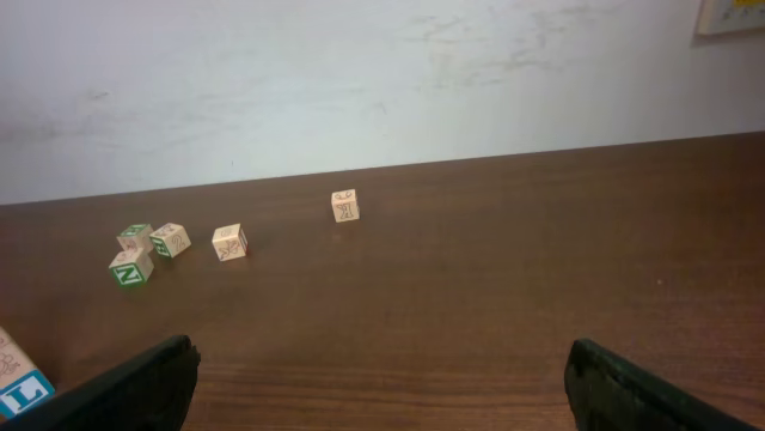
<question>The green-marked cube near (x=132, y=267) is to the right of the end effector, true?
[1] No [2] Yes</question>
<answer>[1] No</answer>
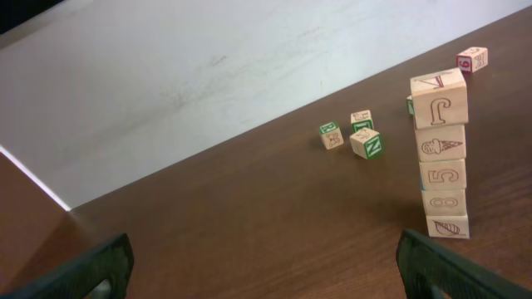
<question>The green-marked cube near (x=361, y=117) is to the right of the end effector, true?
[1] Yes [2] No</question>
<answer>[1] Yes</answer>
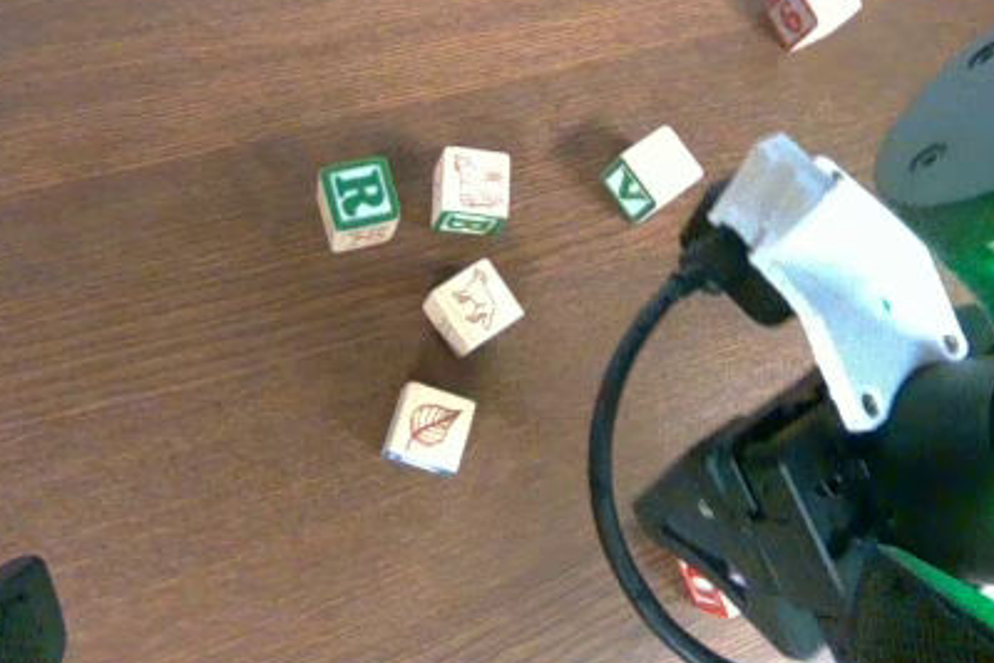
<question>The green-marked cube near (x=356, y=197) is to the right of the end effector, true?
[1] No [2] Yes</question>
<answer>[1] No</answer>
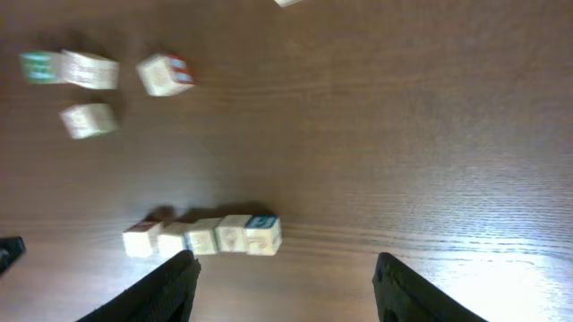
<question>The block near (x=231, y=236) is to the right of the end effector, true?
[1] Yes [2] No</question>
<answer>[2] No</answer>
